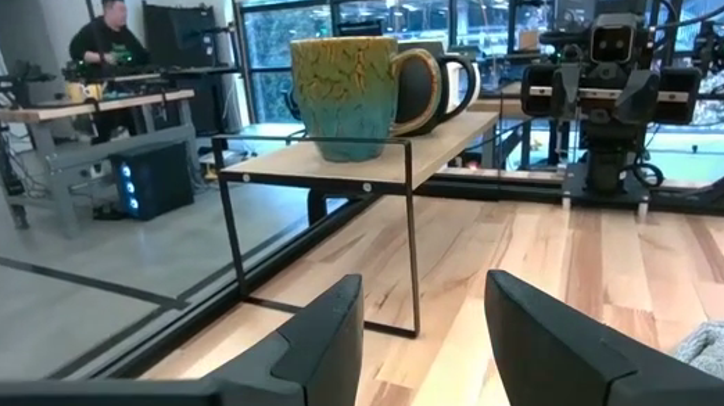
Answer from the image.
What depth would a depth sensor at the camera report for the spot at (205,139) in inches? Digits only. 153.2
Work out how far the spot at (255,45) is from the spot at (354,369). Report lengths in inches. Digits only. 178.9
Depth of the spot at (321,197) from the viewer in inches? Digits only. 29.9
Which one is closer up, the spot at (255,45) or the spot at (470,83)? spot at (470,83)
